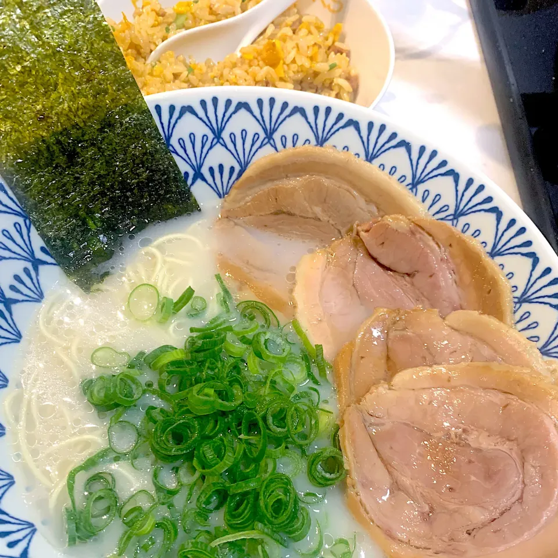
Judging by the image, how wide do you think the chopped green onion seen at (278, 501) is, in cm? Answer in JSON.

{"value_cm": 1.3}

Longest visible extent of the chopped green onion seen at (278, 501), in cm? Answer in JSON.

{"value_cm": 2.0}

